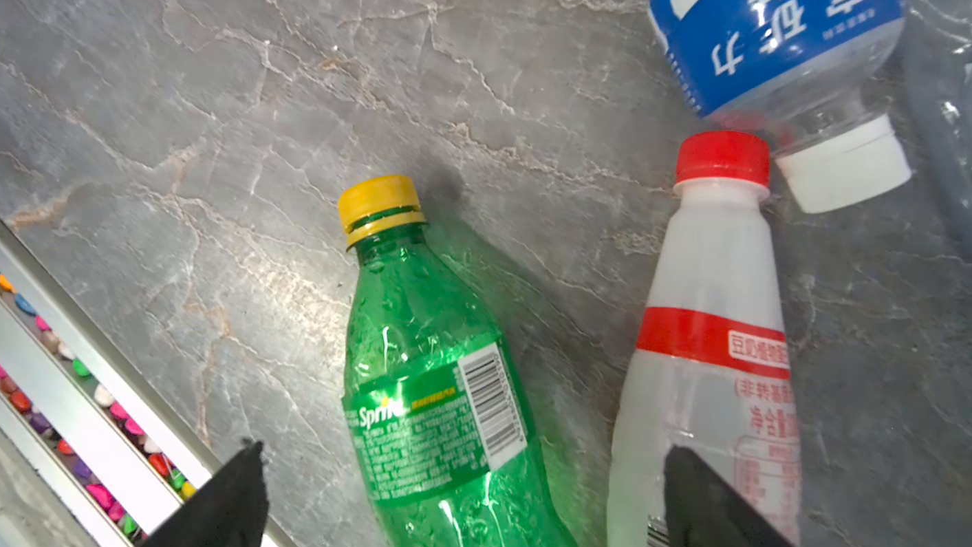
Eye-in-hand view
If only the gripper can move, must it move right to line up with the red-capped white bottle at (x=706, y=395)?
Yes.
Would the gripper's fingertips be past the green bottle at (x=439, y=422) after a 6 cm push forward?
Yes.
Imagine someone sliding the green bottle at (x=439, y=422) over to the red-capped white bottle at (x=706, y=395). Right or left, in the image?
right
